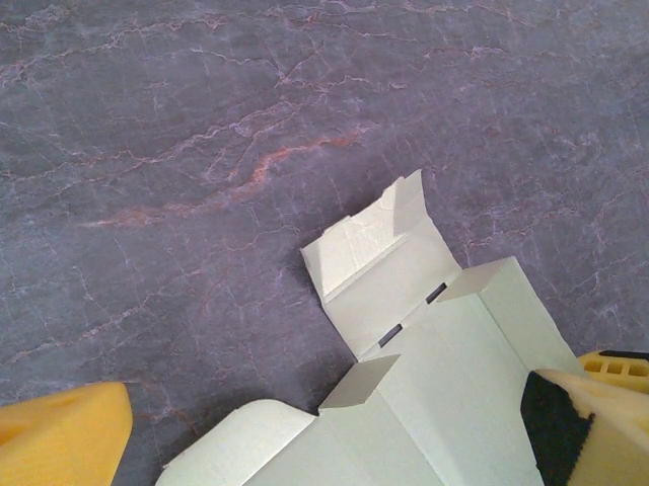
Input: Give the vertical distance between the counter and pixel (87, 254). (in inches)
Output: 0.0
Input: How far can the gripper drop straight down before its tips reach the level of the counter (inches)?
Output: 5.3
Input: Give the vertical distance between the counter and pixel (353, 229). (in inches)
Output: 0.8
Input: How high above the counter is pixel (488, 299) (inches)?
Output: 1.0
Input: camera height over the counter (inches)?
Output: 8.9
